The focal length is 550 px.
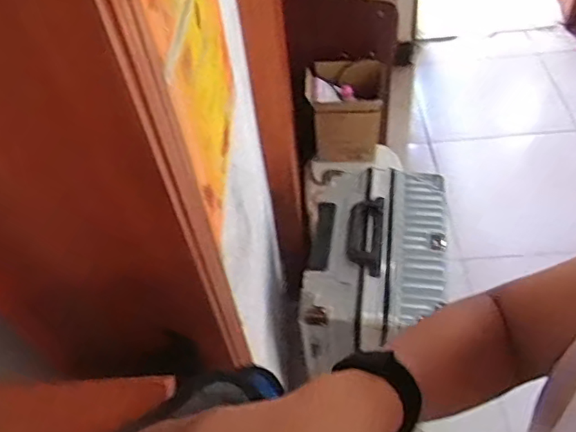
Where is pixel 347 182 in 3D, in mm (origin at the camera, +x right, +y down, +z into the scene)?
(137, -78, 1282)

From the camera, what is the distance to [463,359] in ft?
1.62

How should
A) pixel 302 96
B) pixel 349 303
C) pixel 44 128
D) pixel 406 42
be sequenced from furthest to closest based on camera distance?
pixel 406 42 > pixel 302 96 > pixel 349 303 > pixel 44 128

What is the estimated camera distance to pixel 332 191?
1.27 metres

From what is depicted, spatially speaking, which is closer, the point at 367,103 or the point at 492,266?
the point at 367,103

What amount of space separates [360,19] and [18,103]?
1.30 m

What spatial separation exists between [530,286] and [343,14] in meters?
1.21

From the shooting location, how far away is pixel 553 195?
210.6 centimetres

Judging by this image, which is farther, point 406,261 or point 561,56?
point 561,56

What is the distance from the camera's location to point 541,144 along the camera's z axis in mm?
2103

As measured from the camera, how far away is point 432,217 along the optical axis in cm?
117.3

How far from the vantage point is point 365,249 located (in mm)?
1115

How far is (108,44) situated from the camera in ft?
1.08

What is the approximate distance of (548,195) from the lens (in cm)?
211.0

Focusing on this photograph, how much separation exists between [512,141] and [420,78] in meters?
0.48

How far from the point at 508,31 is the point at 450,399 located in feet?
7.64

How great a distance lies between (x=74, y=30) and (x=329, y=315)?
82.7cm

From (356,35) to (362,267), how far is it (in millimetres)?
783

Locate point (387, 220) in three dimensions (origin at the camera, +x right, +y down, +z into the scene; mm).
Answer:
(207, 9, 1154)

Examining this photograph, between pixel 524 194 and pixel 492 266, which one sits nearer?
pixel 492 266

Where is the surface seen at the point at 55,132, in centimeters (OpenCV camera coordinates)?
(-16.2, -5.8, 38.5)

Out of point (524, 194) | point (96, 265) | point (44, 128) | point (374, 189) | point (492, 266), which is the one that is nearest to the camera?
point (44, 128)

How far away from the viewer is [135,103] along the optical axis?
369mm
